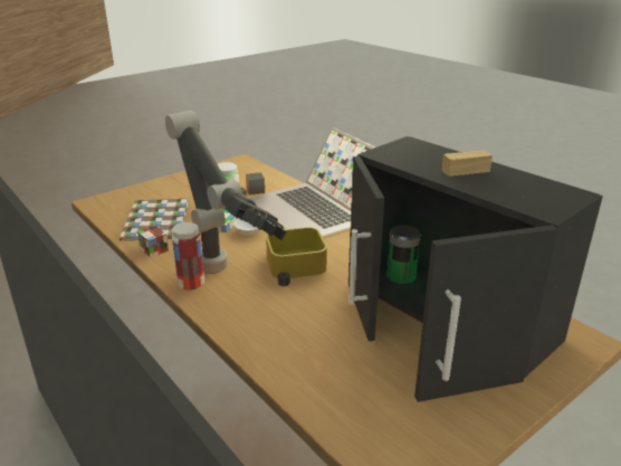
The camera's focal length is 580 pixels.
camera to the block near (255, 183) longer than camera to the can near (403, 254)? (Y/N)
Y.

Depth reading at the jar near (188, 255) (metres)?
~1.27 m.

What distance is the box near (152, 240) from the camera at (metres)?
~1.43 m.

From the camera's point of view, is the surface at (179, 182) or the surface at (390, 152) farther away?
The surface at (179, 182).

